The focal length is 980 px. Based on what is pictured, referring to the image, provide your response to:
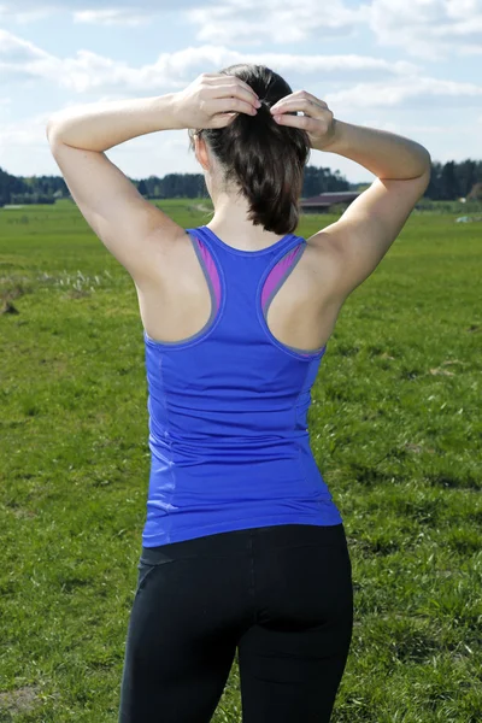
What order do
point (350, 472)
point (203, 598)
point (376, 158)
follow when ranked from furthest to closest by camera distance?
point (350, 472), point (376, 158), point (203, 598)

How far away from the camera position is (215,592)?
241 cm

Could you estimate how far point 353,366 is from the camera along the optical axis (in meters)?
13.6

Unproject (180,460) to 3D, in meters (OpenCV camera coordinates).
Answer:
(-0.16, 0.26, 2.51)

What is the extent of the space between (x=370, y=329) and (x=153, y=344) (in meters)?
14.8

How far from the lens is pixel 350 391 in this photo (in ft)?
39.1

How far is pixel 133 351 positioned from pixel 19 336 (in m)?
2.99

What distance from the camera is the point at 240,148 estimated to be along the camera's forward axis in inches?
96.0

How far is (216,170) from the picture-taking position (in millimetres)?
2521

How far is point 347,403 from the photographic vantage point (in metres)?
11.4

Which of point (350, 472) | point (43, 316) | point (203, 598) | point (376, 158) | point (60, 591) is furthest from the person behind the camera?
point (43, 316)

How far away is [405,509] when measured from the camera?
7914 mm

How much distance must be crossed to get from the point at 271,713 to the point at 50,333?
52.6 ft

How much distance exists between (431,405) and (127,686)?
9137 millimetres

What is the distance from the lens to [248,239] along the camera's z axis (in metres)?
2.49

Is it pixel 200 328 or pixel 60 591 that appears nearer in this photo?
pixel 200 328

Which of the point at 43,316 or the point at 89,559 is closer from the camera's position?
the point at 89,559

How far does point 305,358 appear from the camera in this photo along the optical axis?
2.56 m

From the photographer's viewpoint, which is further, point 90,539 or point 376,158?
point 90,539

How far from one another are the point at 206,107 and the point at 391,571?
4.86m

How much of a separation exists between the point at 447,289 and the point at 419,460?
1692 centimetres

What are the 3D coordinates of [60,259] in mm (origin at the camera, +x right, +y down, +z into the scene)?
(-8008, -4526, 43344)

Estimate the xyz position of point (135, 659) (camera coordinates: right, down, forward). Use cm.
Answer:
(-27, 75, 246)
